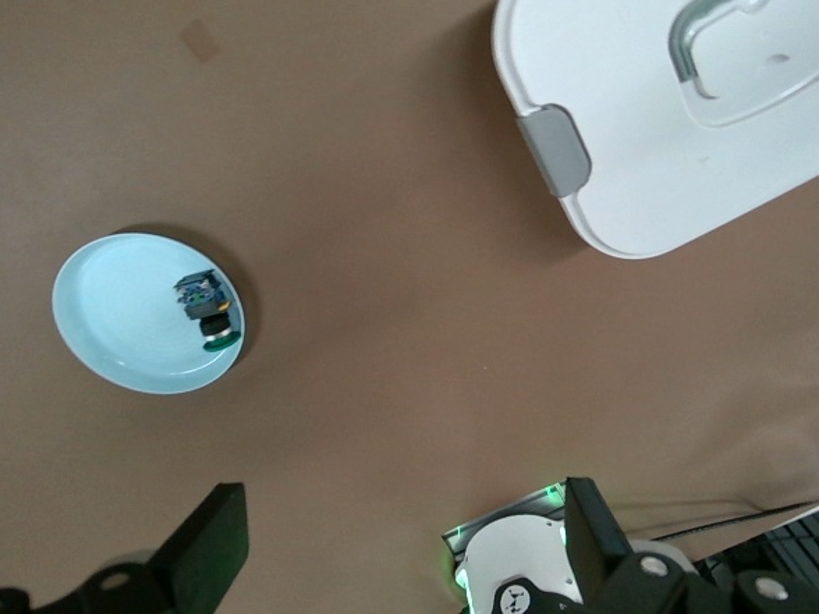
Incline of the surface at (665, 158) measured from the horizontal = 1°
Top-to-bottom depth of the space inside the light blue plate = 0.6 inches
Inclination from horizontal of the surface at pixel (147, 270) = 1°
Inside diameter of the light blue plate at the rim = 6.8 inches
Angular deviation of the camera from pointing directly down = 26°
